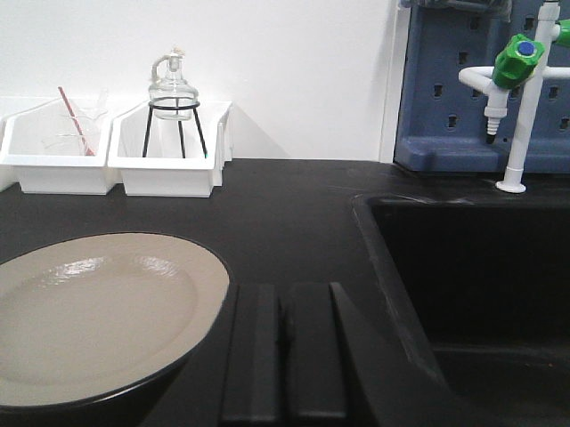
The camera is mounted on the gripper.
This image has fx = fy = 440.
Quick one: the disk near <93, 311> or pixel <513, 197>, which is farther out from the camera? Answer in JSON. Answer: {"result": "pixel <513, 197>"}
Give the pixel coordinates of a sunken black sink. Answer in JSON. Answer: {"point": [481, 294]}
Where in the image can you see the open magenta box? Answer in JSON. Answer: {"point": null}
